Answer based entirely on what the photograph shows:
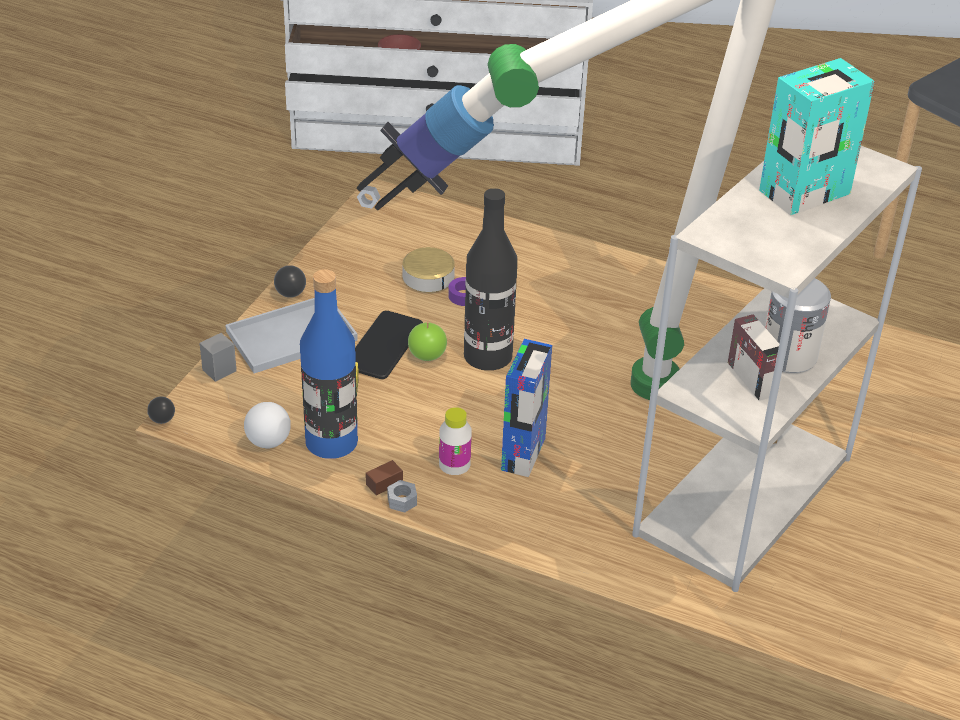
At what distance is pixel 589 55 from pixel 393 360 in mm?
661

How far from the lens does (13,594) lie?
116.94 inches

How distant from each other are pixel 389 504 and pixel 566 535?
0.819 feet

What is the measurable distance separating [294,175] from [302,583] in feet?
4.485

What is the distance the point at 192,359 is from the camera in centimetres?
349.2

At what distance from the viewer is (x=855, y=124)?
73.90 inches

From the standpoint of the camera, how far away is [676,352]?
7.741ft

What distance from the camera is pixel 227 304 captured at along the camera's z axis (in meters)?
3.640

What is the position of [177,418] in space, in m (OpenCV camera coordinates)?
(-0.445, 0.086, 2.356)

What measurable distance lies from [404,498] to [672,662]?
0.888 metres

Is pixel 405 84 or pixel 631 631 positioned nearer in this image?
pixel 631 631

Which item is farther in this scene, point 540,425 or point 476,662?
point 476,662

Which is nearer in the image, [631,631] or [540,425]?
[540,425]

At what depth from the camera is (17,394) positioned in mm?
3390

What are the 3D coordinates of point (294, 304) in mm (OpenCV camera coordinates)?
(-295, -88, 2545)

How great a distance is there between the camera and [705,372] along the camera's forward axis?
206.8 cm

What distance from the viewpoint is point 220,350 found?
2.392 m
